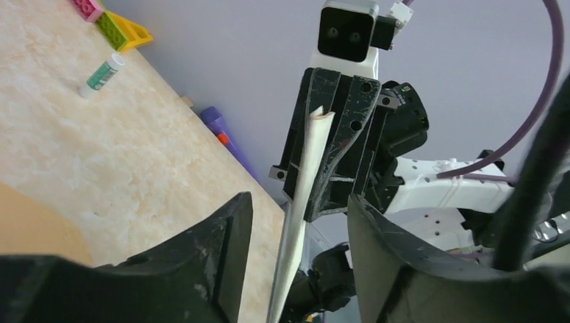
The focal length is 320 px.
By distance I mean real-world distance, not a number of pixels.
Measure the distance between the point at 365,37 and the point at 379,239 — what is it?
197 mm

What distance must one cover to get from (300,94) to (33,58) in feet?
1.359

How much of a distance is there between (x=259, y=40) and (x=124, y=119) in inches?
13.53

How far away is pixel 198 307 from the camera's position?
0.071 m

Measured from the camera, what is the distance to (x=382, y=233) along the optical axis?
0.306 ft

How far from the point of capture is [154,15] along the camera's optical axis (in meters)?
0.710

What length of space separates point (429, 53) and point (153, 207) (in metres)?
0.629

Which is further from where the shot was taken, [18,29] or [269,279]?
[269,279]

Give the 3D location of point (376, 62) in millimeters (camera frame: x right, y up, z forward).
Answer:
(77, 83, 264)

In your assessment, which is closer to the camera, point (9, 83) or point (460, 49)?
point (9, 83)

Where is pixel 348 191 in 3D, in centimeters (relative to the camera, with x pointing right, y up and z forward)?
(4.9, -2.3, 24.1)

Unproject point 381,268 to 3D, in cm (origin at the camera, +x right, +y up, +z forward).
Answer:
(2.5, -2.8, 8.2)

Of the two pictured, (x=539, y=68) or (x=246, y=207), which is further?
(x=539, y=68)

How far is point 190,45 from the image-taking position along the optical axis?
73.0 centimetres

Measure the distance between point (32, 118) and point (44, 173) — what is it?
79 mm

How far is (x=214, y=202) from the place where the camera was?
59.0cm

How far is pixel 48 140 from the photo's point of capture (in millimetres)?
389

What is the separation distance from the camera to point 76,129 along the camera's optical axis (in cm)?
43.4

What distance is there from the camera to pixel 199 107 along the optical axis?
31.03 inches

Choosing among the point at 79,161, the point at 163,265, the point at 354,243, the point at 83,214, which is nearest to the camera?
the point at 163,265

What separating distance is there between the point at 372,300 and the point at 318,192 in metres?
0.093

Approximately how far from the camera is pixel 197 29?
71.4 centimetres

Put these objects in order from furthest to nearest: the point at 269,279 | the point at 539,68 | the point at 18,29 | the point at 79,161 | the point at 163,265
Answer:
the point at 539,68 → the point at 269,279 → the point at 18,29 → the point at 79,161 → the point at 163,265
